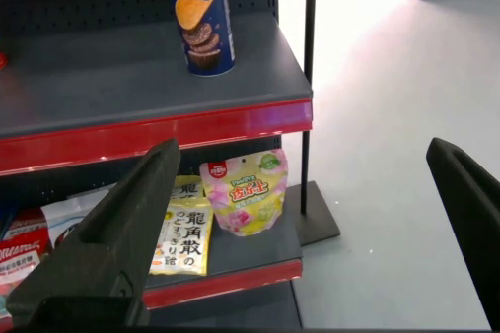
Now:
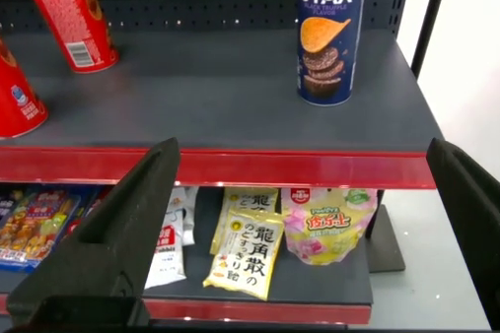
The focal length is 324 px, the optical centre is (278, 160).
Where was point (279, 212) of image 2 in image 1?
[205, 193]
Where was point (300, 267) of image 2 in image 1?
[234, 240]
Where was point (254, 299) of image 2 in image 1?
[196, 277]
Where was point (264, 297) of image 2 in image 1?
[204, 272]
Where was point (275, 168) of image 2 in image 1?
[173, 132]
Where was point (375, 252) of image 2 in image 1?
[311, 223]
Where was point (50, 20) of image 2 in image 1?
out of view
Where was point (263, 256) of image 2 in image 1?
[197, 237]
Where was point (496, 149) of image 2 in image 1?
[401, 116]
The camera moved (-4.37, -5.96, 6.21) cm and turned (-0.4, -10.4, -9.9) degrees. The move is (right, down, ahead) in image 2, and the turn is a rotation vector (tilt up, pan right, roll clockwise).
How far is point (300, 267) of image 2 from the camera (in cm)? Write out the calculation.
In image 1: (234, 240)
Lens distortion: small
Without the rotation = (234, 240) rotated by (0.4, 10.4, 9.9) degrees = (280, 233)
Shift in y = 233 − 267 = -34 px
Pixels from centre = 233 − 160 = 73 px
Depth = (focal length × move down − pixels from centre × move ahead) / shift = (324 × (-5.96) − 73 × 6.21) / (-34) = (-1931.04 − 453.33) / (-34) = -2384.37 / (-34) = 70.1 cm
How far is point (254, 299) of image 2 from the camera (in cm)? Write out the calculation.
In image 1: (196, 277)
Lens distortion: small
Without the rotation = (196, 277) rotated by (0.4, 10.4, 9.9) degrees = (238, 260)
Shift in y = 260 − 299 = -39 px
Pixels from centre = 260 − 160 = 100 px
Depth = (focal length × move down − pixels from centre × move ahead) / shift = (324 × (-5.96) − 100 × 6.21) / (-39) = (-1931.04 − 621) / (-39) = -2552.04 / (-39) = 65.4 cm
